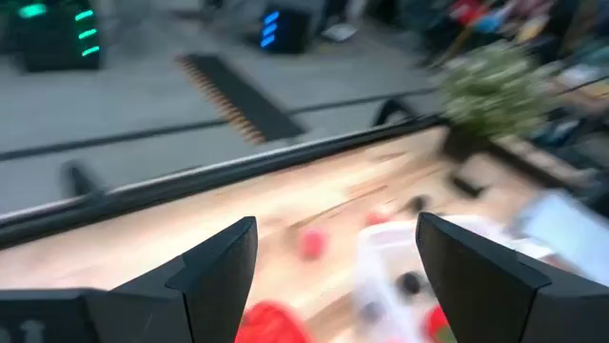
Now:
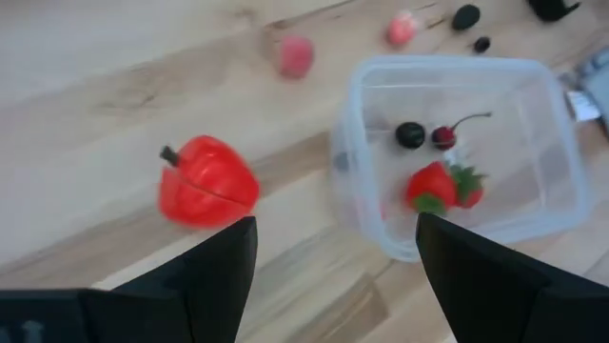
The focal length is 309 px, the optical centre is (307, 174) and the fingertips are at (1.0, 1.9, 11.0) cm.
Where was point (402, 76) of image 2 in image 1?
[392, 235]
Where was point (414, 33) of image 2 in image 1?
[388, 217]
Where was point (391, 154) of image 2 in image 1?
[403, 299]
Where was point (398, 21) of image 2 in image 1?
[374, 212]
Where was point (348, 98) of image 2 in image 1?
[359, 260]
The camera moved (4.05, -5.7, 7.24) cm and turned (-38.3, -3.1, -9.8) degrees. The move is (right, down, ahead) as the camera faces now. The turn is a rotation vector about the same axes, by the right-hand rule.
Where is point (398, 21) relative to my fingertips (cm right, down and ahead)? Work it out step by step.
Match in image 1: (374, 212)
Lens distortion: small, but the shift is too small to rely on once the turn is undone
Depth ~ 27.8 cm
Right of the camera = (x - centre x) * depth / focal length = (398 - 307) * 27.8 / 309 = 8.2 cm
Down from the camera = (y - centre y) * depth / focal length = (21 - 174) * 27.8 / 309 = -13.8 cm
Offset = (right, down, depth) - fingertips = (8.2, -13.8, 27.8) - (1.0, 1.9, 11.0) = (7.2, -15.7, 16.8) cm
Between the fingers? no
